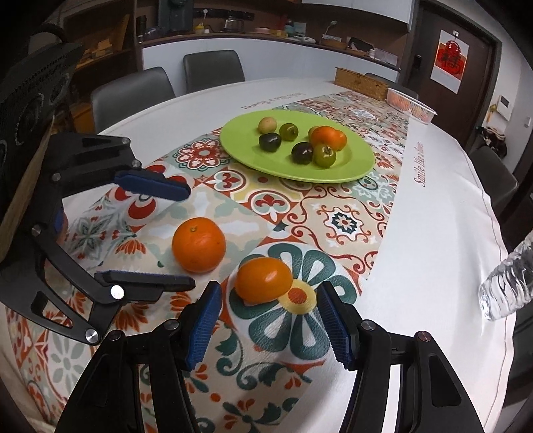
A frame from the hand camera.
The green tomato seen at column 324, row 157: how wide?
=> 1.1 in
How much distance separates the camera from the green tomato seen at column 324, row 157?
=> 8.8 in
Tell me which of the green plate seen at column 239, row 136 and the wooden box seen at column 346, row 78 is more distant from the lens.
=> The wooden box
